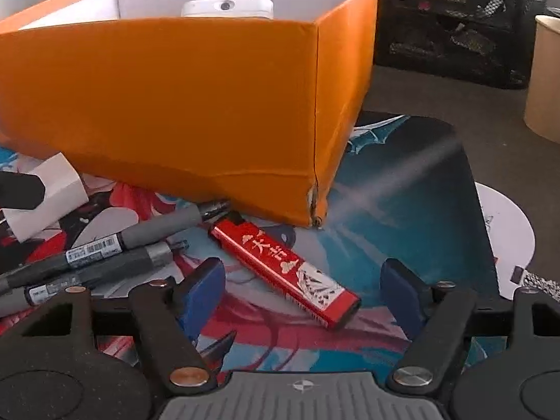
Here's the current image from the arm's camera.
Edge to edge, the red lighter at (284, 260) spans 0.018 m.
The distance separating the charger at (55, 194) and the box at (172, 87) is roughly 0.100 m.
